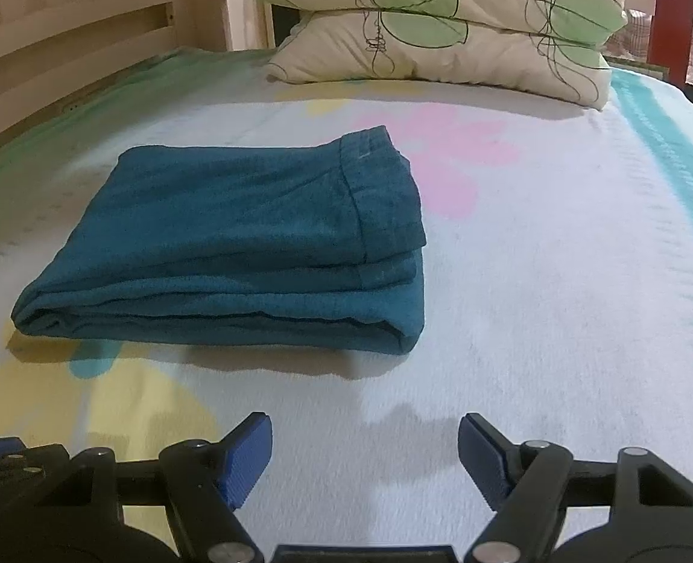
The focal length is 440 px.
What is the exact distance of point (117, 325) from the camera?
25.2 centimetres

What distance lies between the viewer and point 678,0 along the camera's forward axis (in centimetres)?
70.8

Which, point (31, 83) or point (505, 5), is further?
point (31, 83)

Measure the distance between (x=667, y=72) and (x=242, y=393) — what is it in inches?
45.96

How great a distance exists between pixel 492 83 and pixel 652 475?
25.92 inches

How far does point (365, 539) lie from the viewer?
6.20 inches

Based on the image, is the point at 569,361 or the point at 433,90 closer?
the point at 569,361

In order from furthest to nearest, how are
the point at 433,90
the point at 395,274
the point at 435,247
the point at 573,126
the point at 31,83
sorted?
the point at 31,83 → the point at 433,90 → the point at 573,126 → the point at 435,247 → the point at 395,274

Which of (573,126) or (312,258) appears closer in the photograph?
(312,258)

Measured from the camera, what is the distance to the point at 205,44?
3.922ft

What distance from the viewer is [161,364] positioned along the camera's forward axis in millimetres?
241

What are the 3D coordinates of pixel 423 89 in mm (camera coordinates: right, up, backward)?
(113, 291, -629)

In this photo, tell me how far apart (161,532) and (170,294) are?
133 mm

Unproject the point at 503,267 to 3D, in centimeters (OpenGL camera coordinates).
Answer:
(10.4, 1.0, -28.7)

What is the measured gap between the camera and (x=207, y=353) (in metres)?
0.245

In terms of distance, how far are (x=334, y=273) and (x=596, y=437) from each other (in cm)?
15.5

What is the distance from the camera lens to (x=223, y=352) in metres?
0.246

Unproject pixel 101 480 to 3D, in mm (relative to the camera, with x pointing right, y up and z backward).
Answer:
(-48, -37, -72)

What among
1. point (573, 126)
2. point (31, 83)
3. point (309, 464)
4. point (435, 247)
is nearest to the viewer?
point (309, 464)

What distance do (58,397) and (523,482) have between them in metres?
0.259

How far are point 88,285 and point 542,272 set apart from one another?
29.2 centimetres

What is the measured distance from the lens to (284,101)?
63.7cm

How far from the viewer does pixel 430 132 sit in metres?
0.484
